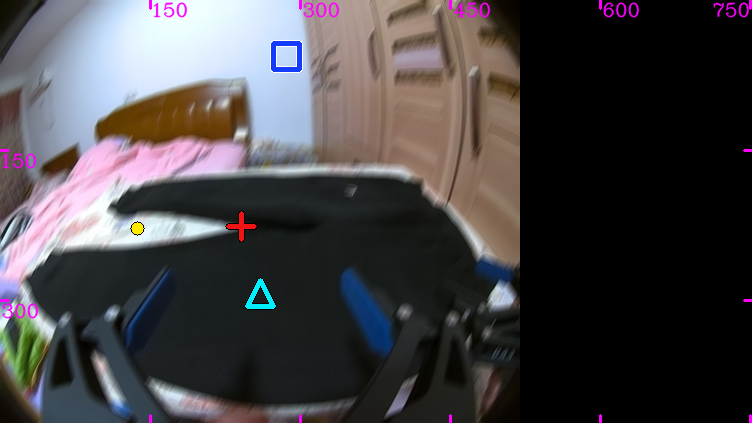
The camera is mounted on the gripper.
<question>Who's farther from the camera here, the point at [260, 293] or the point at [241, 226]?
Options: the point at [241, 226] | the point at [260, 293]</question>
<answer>the point at [241, 226]</answer>
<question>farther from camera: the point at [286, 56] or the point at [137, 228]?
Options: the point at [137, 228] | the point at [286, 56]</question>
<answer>the point at [286, 56]</answer>
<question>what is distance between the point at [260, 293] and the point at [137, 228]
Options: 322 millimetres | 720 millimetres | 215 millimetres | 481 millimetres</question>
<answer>322 millimetres</answer>
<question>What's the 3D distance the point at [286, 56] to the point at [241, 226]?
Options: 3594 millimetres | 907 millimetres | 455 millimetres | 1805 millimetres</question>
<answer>1805 millimetres</answer>
